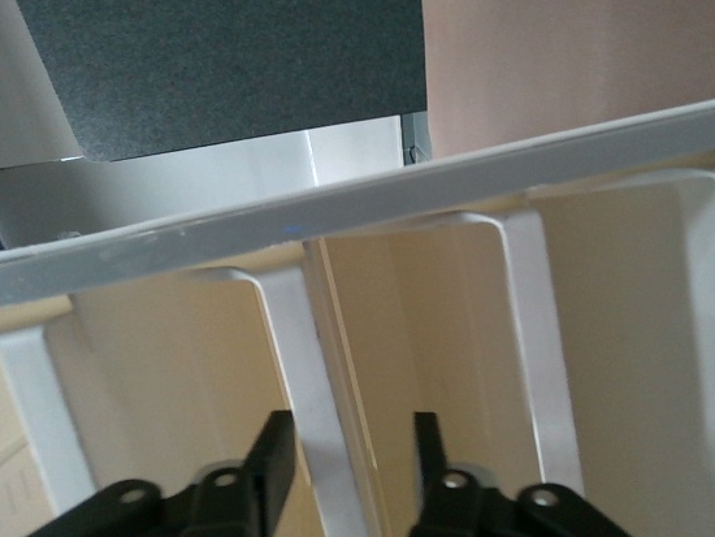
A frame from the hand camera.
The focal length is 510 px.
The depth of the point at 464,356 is 20.7 centimetres.
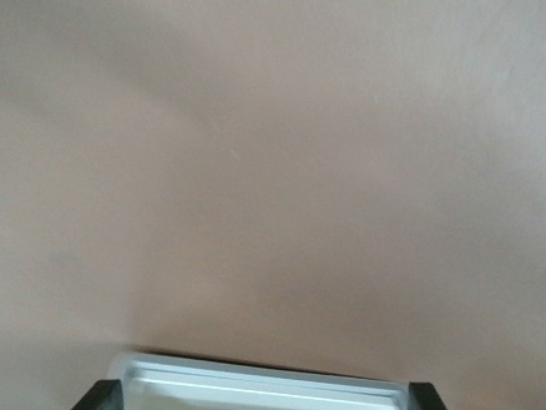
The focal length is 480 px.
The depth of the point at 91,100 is 34.7 centimetres.
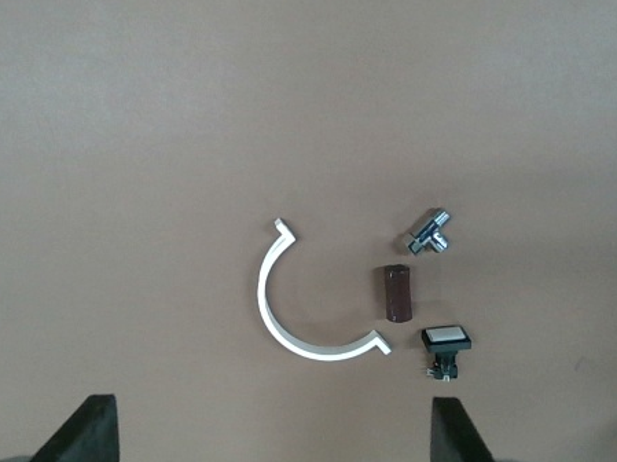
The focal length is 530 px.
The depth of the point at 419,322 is 63.4 centimetres.
